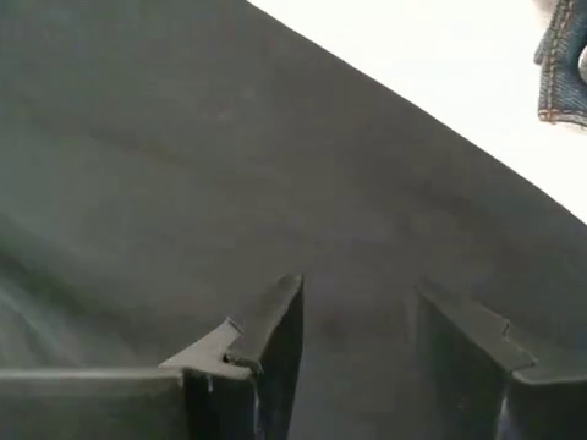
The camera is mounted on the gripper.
Prompt: Guess how far the spot at (253, 237) is from the lens.
Response: Roughly 18.2 cm.

Prompt: Is the spot at (93, 138) nearer than 30 cm to the camera or not?
Response: Yes.

Prompt: What is the true 3D distance from the spot at (202, 367) to the spot at (93, 138)?
Response: Roughly 19.6 cm.

Prompt: How far away from the viewer does the spot at (153, 203) sit?
Response: Roughly 20.1 cm.

